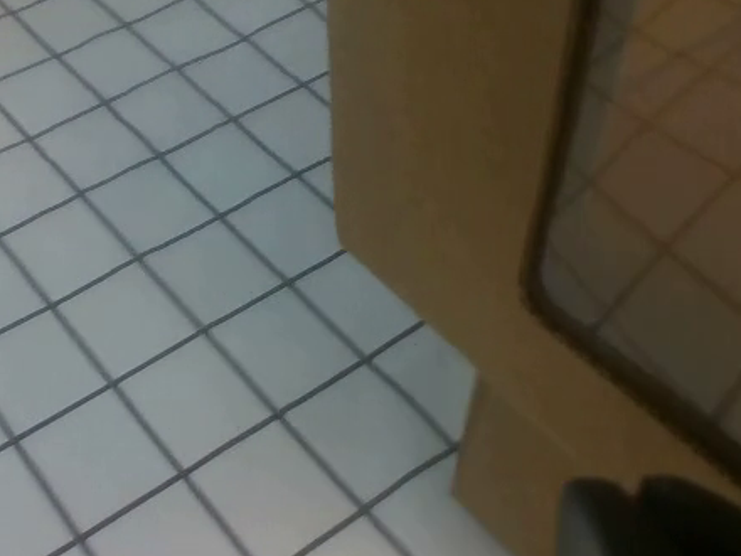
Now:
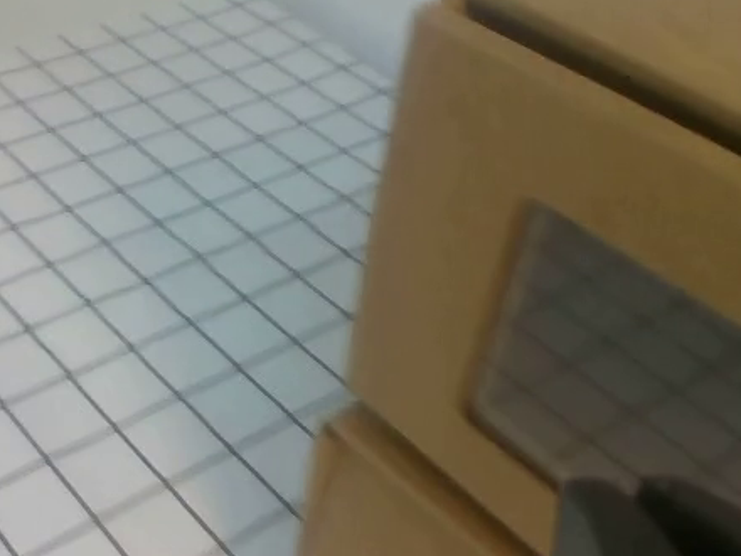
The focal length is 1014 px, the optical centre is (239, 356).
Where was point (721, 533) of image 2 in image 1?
on the gripper
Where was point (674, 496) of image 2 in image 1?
on the gripper
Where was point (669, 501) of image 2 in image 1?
on the gripper
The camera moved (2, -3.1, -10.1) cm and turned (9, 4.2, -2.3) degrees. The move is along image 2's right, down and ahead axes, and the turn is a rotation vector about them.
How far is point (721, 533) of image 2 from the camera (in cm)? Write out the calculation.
Same point in image 1: it moves with the camera, so can't triangulate
Estimated depth ~ 9.9 cm
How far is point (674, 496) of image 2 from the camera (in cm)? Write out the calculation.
Same point in image 1: it moves with the camera, so can't triangulate
Estimated depth ~ 10.8 cm
